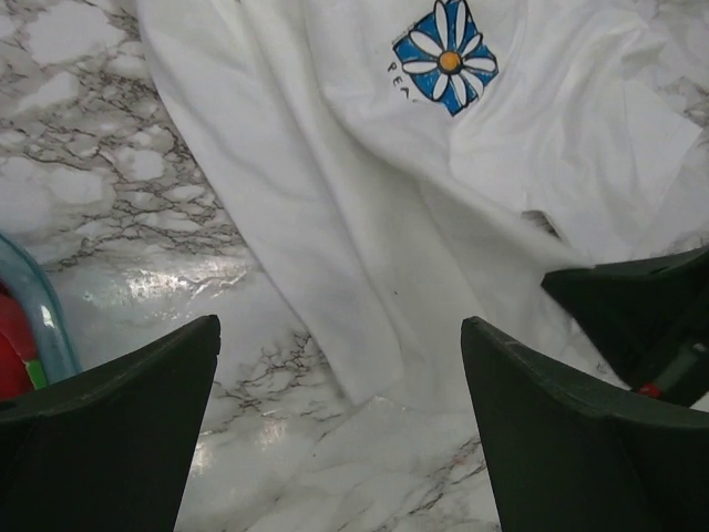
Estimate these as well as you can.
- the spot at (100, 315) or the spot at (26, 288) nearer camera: the spot at (26, 288)
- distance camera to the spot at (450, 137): 0.345 meters
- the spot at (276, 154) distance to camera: 0.311 meters
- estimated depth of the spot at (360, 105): 0.308 meters
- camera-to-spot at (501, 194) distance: 0.356 meters
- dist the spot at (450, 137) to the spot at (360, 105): 0.081 meters
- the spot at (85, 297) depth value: 0.279 meters
